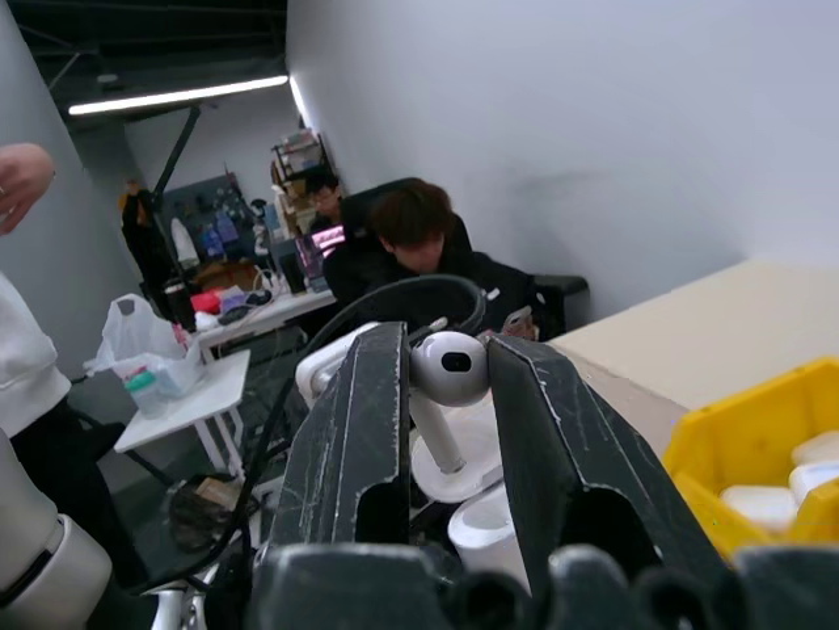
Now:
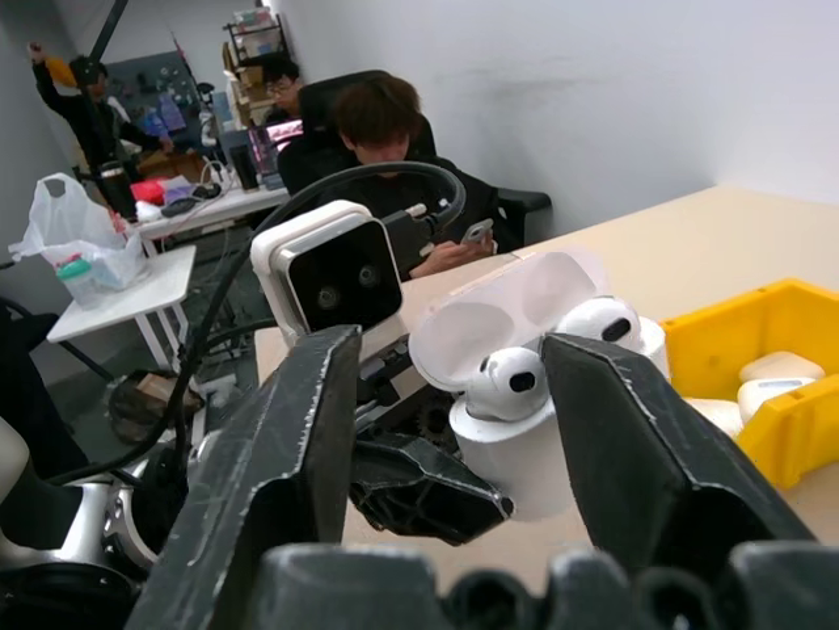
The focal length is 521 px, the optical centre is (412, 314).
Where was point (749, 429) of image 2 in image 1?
[800, 518]
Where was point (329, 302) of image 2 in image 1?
hidden
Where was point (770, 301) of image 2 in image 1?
[808, 380]
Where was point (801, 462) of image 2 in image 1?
out of view
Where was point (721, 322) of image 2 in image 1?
[760, 405]
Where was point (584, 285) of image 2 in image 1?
moved
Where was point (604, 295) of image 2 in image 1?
moved
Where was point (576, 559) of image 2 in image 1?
on the gripper
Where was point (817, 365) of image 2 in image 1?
out of view
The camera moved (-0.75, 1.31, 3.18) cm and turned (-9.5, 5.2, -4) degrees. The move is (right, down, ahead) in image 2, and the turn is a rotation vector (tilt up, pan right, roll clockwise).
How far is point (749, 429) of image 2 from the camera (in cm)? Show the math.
Same point in image 1: (800, 518)
Lens distortion: small
Without the rotation = (800, 518) rotated by (9.5, -5.2, 4) degrees = (704, 437)
Disparity in x = 704 - 749 = -45 px
Pixels from centre = 704 - 412 = 292 px
Depth = (focal length * move right - pixels from centre * move ahead) / disparity = (521 * (-0.75) - 292 * 3.18) / (-45) = (-390.75 - 928.56) / (-45) = -1319.31 / (-45) = 29.3 cm
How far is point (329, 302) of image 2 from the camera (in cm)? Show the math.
Same point in image 1: hidden, so can't triangulate
Depth: about 18.3 cm
